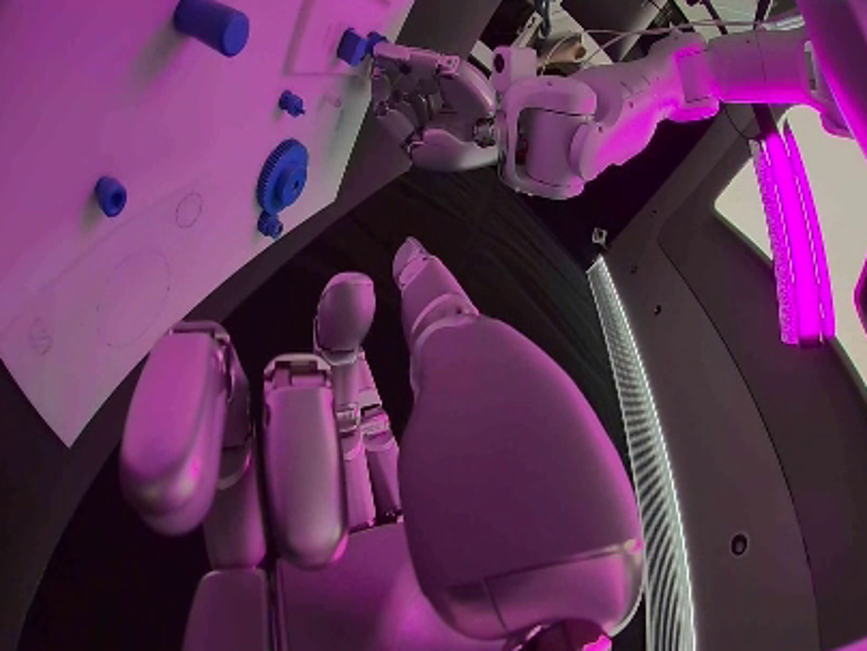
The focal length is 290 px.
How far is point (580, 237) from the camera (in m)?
2.41
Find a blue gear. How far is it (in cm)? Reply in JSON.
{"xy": [282, 179], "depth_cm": 22.1}
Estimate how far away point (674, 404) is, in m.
1.26
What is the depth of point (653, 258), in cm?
183.9
